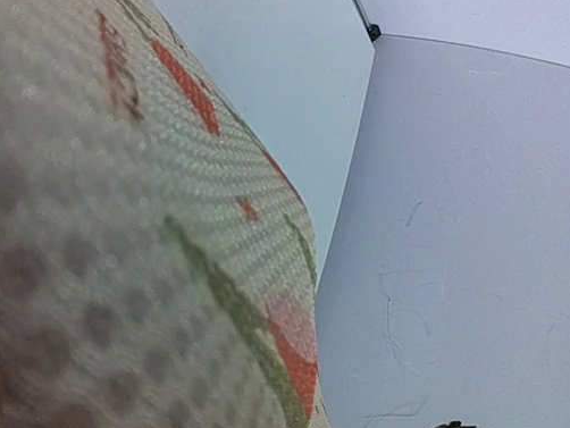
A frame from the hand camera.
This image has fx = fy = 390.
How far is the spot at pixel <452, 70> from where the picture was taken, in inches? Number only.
22.8

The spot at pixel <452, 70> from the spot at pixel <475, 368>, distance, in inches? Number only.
18.8

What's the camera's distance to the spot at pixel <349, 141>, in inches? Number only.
21.8

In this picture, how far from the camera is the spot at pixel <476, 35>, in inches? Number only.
21.0

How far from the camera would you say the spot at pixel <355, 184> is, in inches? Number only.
24.5

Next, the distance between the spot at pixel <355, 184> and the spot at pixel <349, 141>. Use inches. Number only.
3.6

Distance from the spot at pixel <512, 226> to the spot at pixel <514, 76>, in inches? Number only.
9.6

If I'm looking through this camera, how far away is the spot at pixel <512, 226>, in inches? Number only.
20.7

